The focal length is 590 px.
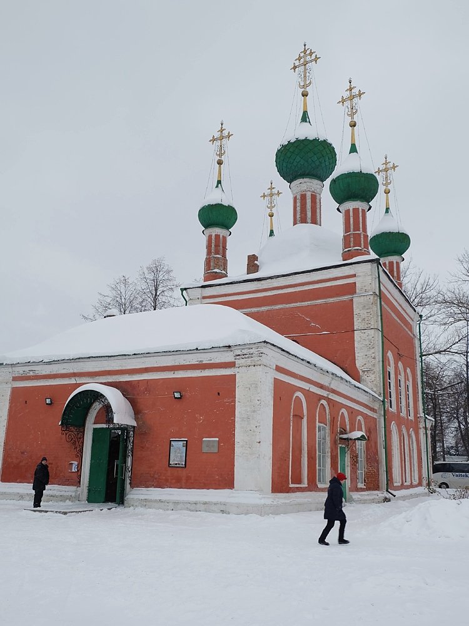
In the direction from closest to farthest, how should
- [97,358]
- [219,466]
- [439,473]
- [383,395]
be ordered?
[219,466], [97,358], [383,395], [439,473]

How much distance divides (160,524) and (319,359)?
7939 millimetres

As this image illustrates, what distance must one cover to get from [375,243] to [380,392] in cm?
895

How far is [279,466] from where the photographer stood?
38.8 ft

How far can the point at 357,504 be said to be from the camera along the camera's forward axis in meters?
15.1

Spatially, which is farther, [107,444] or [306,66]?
[306,66]

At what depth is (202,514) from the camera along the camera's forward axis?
10820 mm

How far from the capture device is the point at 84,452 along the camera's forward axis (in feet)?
43.9

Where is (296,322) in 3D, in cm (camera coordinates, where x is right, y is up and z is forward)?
(196, -29, 1866)

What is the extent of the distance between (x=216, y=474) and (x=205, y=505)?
623 mm

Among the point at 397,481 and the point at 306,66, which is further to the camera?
the point at 306,66

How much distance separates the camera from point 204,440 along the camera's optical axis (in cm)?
1180

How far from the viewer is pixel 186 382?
1240 cm

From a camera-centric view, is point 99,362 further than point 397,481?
No

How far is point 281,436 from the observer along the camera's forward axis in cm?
1205

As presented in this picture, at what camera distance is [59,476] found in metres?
13.4

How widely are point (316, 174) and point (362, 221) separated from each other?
281 centimetres

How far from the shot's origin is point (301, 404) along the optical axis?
43.1ft

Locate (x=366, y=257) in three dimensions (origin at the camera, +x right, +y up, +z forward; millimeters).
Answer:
(4037, 1689, 18078)

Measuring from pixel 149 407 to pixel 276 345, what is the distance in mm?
3098

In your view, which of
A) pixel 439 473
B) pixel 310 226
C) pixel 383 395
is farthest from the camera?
pixel 439 473

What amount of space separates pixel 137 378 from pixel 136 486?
2291 mm

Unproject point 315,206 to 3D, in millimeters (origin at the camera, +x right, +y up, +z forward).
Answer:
(2984, 3929, 21828)
